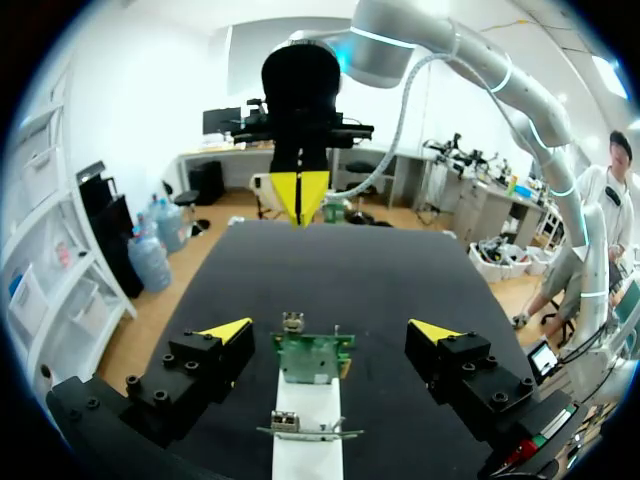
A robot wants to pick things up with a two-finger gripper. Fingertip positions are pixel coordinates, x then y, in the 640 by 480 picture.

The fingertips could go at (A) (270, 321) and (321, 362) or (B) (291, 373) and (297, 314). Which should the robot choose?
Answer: B

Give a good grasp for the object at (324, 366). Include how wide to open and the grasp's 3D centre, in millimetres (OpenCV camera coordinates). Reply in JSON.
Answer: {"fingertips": [[264, 342], [361, 352]], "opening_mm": 85, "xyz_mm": [-14, 90, 166]}

